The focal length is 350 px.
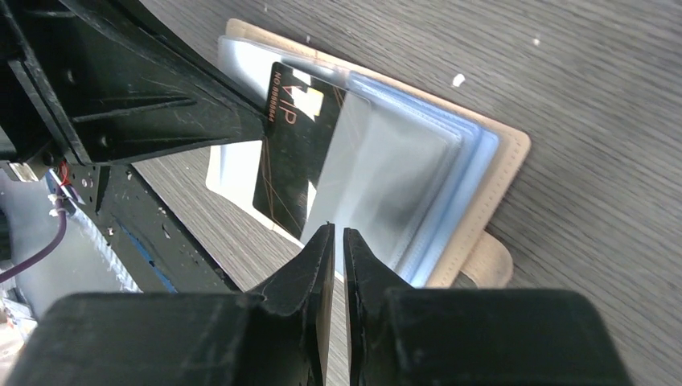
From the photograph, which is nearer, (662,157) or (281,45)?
(662,157)

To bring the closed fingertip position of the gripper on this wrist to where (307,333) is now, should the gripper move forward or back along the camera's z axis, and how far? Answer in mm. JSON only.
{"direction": "back", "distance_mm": 76}

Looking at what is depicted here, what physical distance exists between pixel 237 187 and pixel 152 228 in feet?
0.47

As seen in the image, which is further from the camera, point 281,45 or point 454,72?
point 281,45

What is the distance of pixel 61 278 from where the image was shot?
475 millimetres

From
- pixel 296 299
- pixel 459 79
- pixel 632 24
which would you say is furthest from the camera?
pixel 459 79

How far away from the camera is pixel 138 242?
0.32 meters

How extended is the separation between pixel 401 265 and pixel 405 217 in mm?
23

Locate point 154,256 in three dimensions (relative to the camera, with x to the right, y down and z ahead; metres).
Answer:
(-0.171, 0.056, 0.312)

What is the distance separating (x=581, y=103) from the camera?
11.7 centimetres

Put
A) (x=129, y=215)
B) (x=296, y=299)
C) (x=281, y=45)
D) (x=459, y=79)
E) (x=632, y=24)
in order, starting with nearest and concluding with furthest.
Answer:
(x=296, y=299) < (x=632, y=24) < (x=459, y=79) < (x=281, y=45) < (x=129, y=215)

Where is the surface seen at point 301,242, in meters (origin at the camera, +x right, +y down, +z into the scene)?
(-0.022, 0.026, 0.188)

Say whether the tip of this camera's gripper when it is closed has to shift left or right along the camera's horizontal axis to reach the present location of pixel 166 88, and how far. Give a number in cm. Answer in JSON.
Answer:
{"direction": "left", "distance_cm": 7.4}

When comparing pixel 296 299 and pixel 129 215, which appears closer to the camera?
pixel 296 299

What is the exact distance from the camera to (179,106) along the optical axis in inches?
6.18

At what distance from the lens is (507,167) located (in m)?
0.13

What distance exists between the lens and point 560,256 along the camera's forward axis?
129 mm

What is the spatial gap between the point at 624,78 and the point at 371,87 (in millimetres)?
90

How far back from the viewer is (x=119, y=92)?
14.9 centimetres

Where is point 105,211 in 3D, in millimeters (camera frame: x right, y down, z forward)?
(-238, 17, 346)

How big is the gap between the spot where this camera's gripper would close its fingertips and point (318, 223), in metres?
0.03

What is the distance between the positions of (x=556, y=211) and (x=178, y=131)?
16.6cm

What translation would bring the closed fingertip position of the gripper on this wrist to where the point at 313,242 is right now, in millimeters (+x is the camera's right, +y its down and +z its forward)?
(-7, 0, -28)

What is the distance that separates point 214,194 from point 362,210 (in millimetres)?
129

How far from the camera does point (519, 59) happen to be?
0.409 ft

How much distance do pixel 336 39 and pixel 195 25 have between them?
11.3cm

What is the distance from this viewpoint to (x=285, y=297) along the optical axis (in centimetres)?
7.4
